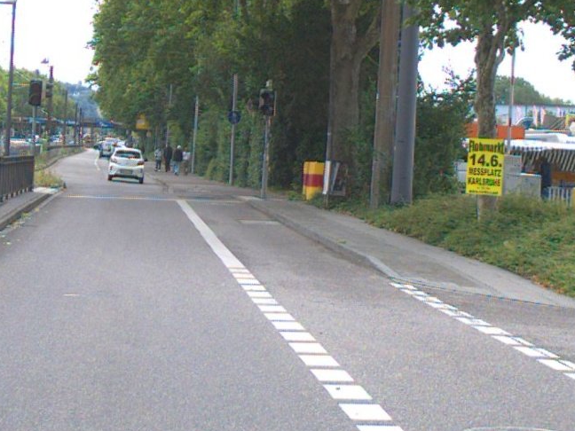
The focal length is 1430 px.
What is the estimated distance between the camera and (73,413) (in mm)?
8115

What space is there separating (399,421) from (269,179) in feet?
119

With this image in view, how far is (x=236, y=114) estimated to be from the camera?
6289 centimetres

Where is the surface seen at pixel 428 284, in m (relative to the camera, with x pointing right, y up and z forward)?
(1.69, -0.79, 17.52)

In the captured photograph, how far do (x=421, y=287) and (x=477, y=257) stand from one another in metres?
5.62

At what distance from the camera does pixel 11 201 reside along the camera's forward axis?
32427mm

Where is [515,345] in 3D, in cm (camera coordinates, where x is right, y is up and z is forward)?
(185, -100, 1190)

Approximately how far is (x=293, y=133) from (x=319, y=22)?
4.43 m

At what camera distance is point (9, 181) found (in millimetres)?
32831

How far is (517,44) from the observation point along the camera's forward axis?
28108 millimetres

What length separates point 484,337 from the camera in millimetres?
12366

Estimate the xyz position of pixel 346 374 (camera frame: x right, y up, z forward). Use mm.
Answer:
(401, -1038, 9951)

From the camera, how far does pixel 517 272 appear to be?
19.9m

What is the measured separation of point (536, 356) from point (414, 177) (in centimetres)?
2273

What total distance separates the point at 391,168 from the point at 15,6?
32.7ft

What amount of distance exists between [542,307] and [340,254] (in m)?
6.17

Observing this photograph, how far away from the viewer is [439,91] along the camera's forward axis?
119 ft

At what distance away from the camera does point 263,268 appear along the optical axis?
1861 centimetres
